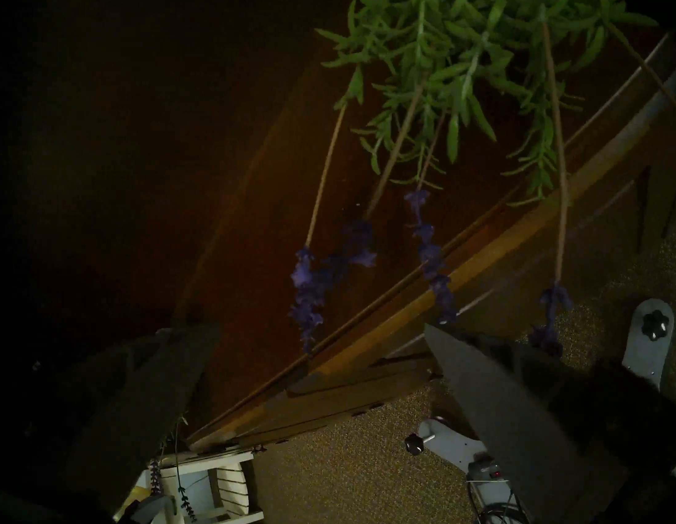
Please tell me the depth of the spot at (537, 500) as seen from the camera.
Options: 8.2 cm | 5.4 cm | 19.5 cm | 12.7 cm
5.4 cm
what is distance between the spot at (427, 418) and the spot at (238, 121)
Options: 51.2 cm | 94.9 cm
94.9 cm
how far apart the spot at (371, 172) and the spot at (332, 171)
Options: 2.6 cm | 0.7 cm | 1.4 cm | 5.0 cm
5.0 cm
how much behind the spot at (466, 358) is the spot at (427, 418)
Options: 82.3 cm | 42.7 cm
82.3 cm
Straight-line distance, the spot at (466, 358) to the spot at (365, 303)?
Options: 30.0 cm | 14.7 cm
14.7 cm
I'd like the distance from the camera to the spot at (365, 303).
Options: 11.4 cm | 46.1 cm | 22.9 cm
22.9 cm
